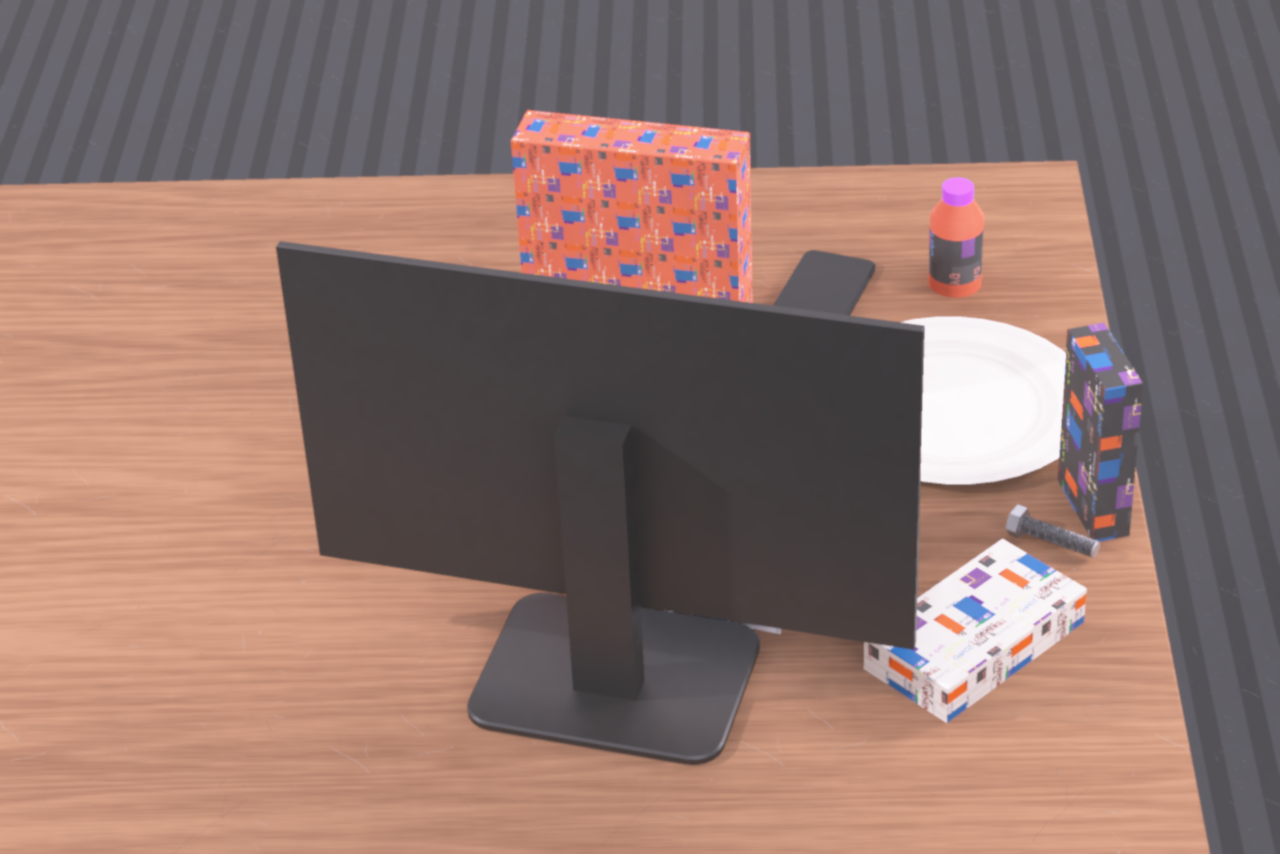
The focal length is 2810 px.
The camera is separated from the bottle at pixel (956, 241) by 9.0 ft.
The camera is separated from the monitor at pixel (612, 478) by 7.2 ft.
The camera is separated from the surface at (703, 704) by 7.6 ft.
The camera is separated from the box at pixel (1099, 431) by 7.9 ft.
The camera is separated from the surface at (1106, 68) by 14.6 ft.
